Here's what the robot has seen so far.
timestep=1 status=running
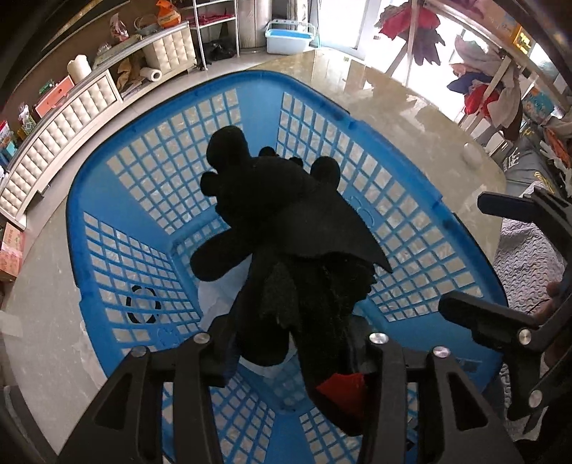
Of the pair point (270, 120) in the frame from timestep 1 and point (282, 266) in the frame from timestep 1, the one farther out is point (270, 120) in the frame from timestep 1.
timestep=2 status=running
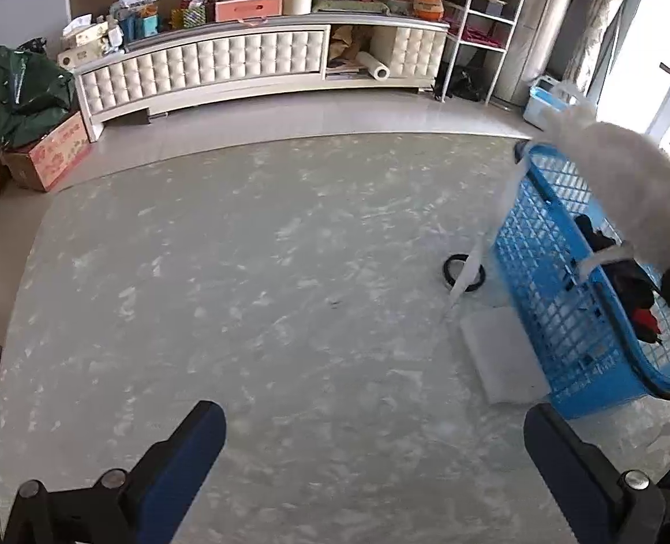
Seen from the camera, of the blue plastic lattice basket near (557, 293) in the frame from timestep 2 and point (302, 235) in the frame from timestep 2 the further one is point (302, 235) in the frame from timestep 2.
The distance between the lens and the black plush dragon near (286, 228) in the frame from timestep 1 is 10.1 centimeters.
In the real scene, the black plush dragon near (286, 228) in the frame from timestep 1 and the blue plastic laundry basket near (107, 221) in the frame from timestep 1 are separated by 13.0 centimeters, point to point.
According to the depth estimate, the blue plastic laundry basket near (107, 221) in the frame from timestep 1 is 11.7 centimeters from the camera.
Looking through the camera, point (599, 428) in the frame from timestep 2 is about 23.9 centimeters away.
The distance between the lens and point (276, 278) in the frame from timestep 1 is 8.7 centimeters.
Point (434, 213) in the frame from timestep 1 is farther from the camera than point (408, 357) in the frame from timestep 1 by 3.0 centimeters.
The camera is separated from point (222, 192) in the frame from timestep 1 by 11.1 centimeters.
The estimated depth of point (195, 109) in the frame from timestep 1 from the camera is 12.7 centimeters.
